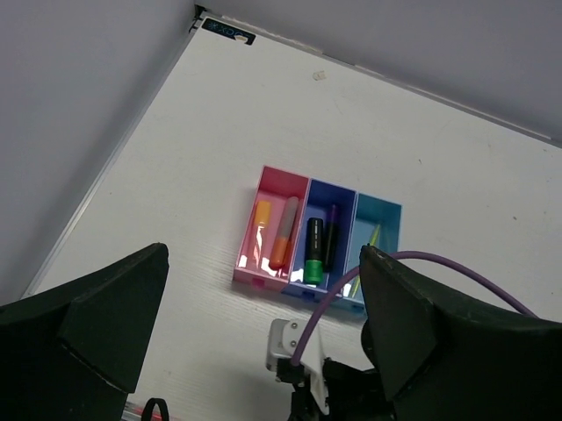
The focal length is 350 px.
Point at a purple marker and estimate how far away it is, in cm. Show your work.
Position in the image: (330, 234)
Endpoints: (325, 271), (335, 205)
Size in pixels = sqrt((335 - 325)**2 + (271 - 205)**2) = 67 px
Real size ~ 11.1 cm
Depth = focal length * real size / size in pixels = 350 * 11.1 / 67 = 58.0 cm
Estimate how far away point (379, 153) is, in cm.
65.3
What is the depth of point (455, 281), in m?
0.574
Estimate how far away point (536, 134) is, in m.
0.742
